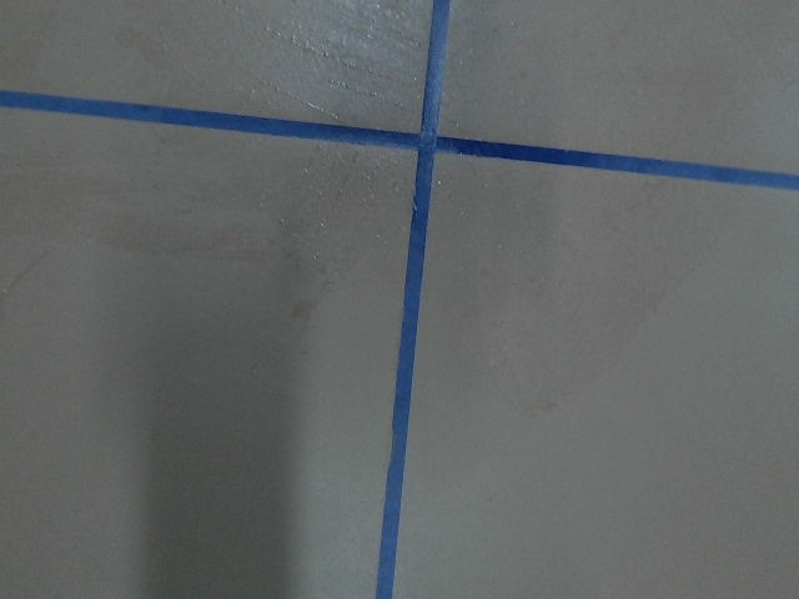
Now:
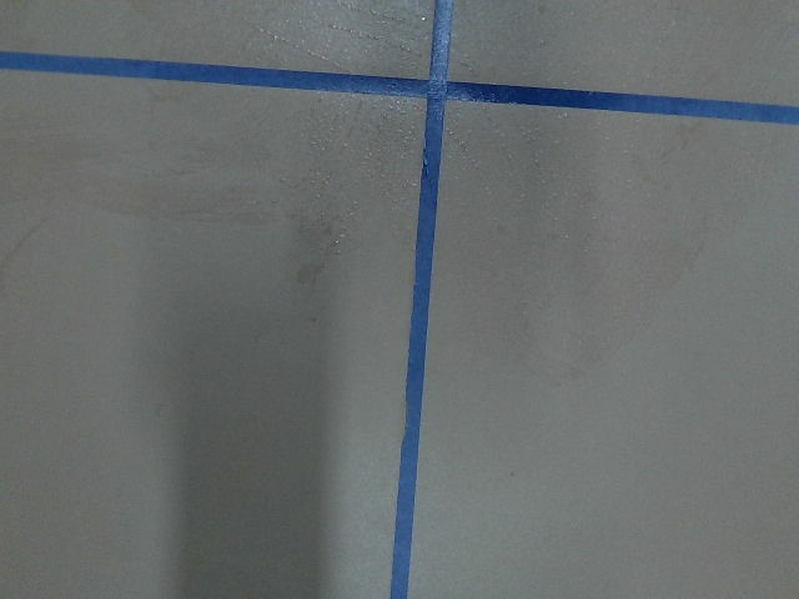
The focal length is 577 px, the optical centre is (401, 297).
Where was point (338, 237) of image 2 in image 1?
[333, 276]
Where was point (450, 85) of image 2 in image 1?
[439, 139]
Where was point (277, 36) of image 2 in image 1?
[280, 88]
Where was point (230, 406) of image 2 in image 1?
[225, 434]
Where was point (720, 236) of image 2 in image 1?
[680, 283]
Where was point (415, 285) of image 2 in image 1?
[403, 322]
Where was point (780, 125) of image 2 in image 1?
[733, 185]
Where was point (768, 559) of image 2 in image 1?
[721, 579]
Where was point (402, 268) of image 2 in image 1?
[392, 306]
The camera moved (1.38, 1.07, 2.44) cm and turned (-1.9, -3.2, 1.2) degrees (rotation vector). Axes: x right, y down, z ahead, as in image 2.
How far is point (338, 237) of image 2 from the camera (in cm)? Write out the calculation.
In image 1: (333, 276)
Lens distortion: small
Without the rotation = (333, 276) rotated by (1.9, 3.2, -1.2) degrees = (365, 258)
Parallax in x = 365 - 338 = 27 px
Pixels from centre = 365 - 401 = -36 px
Depth = (focal length * move right - pixels from centre * move ahead) / parallax = (577 * 1.38 - (-36) * 2.44) / 27 = (796.26 - (-87.84)) / 27 = 884.1 / 27 = 32.7 cm
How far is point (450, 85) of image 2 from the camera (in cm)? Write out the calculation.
In image 1: (439, 139)
Lens distortion: small
Without the rotation = (439, 139) rotated by (1.9, 3.2, -1.2) degrees = (468, 116)
Parallax in y = 116 - 85 = 31 px
Pixels from centre = 116 - 297 = -181 px
Depth = (focal length * move down - pixels from centre * move ahead) / parallax = (577 * 1.07 - (-181) * 2.44) / 31 = (617.39 - (-441.64)) / 31 = 1059.03 / 31 = 34.2 cm
